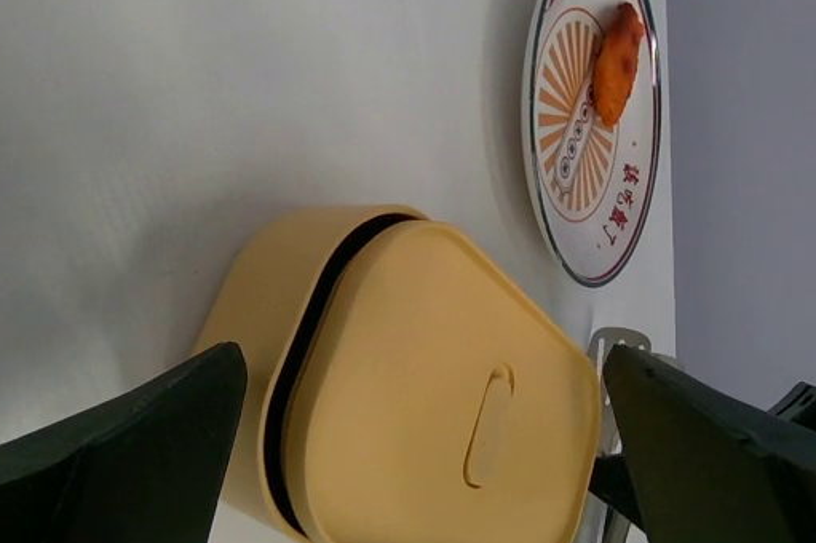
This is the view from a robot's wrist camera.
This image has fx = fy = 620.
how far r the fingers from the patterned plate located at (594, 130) Looks like 291 mm.
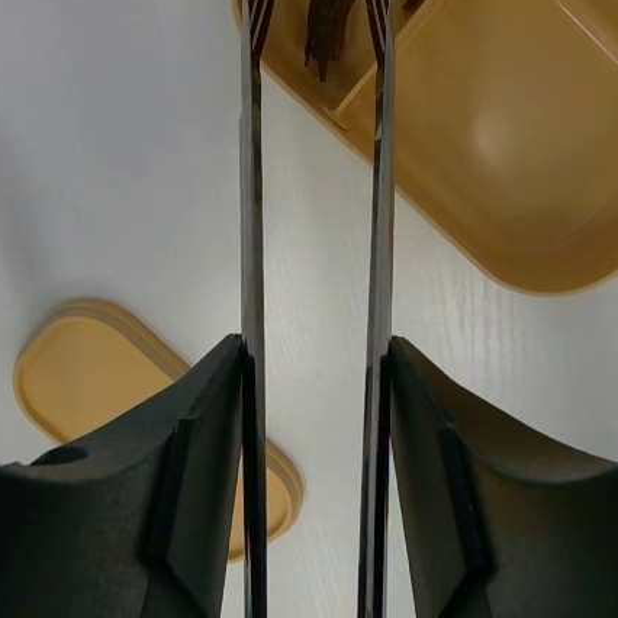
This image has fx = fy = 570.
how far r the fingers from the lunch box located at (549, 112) Looks like 159 mm.
